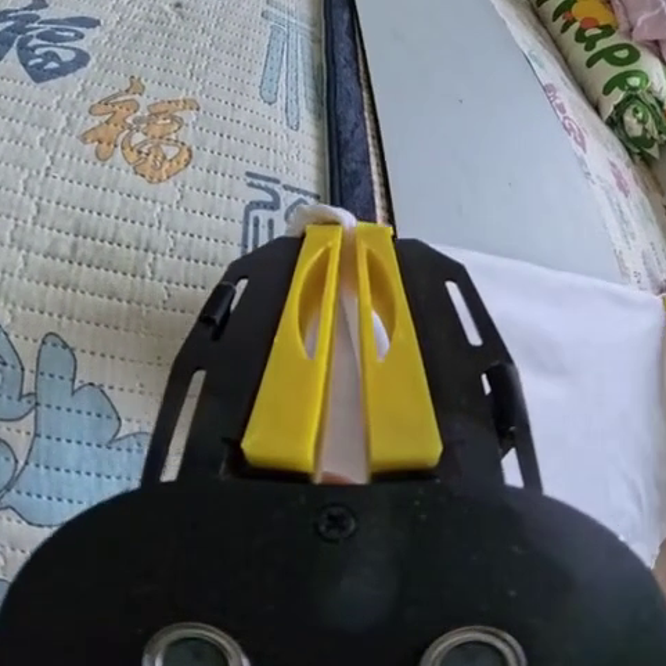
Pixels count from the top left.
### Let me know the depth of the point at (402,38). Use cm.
37.1 centimeters.

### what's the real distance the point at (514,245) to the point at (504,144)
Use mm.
161 millimeters.

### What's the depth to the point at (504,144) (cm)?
41.8 centimeters.

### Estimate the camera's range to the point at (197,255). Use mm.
214 millimeters.

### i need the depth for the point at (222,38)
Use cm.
24.9 centimeters.

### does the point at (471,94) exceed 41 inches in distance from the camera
No.

